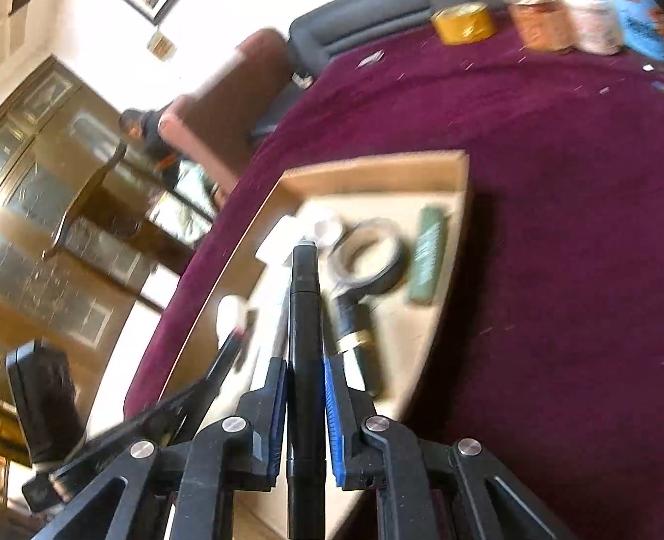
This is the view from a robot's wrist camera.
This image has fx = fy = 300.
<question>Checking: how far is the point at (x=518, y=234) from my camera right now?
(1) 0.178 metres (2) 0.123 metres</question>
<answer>1</answer>
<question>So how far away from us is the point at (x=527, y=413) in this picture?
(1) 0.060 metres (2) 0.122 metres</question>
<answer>2</answer>
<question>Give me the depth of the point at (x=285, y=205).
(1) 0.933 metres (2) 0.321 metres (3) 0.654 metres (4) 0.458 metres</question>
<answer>2</answer>
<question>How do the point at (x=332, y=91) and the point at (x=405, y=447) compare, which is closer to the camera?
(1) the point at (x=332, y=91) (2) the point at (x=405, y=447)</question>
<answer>2</answer>
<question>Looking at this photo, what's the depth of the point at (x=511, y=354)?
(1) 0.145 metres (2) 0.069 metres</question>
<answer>1</answer>
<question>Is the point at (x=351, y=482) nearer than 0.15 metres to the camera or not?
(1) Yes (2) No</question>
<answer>1</answer>
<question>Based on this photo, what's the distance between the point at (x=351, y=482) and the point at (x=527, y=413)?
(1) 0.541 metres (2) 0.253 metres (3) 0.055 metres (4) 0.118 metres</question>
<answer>4</answer>
